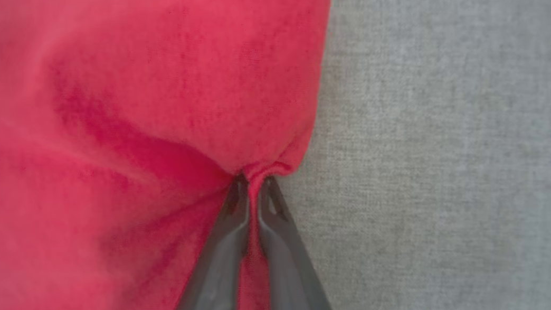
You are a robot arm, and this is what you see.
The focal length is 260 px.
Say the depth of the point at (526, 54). 9.5 cm, roughly.
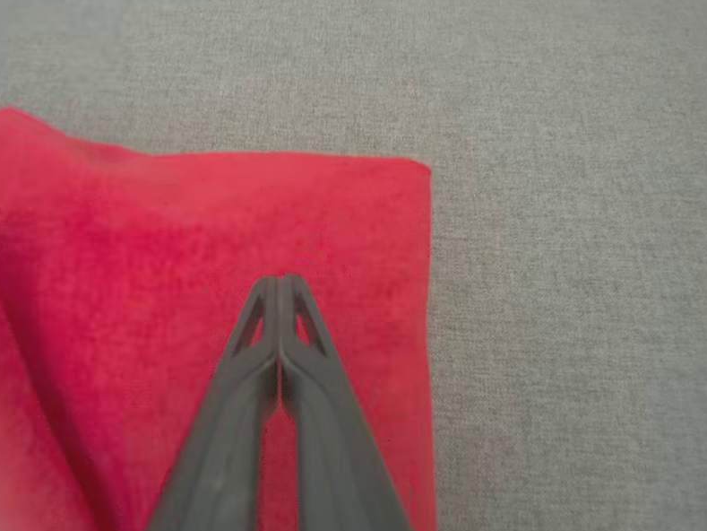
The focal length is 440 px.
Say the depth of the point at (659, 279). 17.1 cm, roughly.
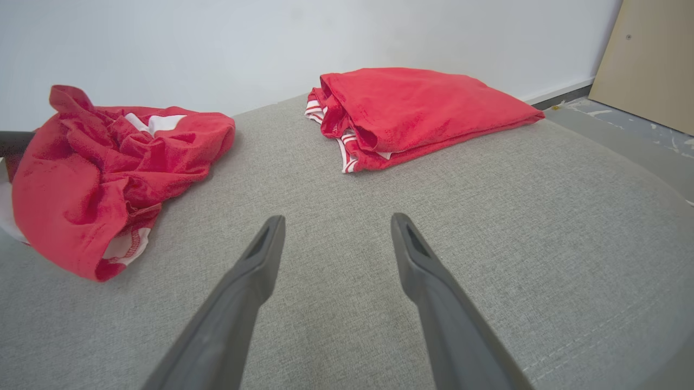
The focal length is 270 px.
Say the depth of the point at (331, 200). 23.0 cm, roughly.
